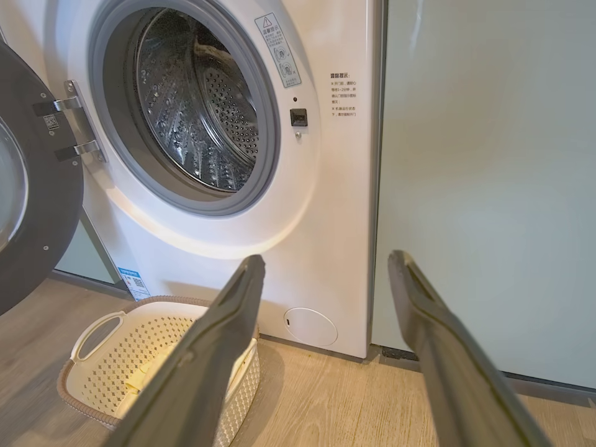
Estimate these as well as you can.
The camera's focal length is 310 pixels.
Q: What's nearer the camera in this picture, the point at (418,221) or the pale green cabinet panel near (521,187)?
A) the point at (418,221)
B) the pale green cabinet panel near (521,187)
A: B
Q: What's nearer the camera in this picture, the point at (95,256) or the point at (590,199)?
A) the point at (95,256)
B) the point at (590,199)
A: B
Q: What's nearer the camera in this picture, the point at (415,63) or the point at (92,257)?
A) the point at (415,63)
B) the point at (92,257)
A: A
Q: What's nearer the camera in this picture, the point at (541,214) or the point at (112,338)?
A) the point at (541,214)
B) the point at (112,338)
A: A
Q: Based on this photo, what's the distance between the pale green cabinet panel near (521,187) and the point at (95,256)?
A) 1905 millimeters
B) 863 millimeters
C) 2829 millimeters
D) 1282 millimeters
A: B
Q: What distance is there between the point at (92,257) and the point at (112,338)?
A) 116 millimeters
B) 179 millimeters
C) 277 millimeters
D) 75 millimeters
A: C
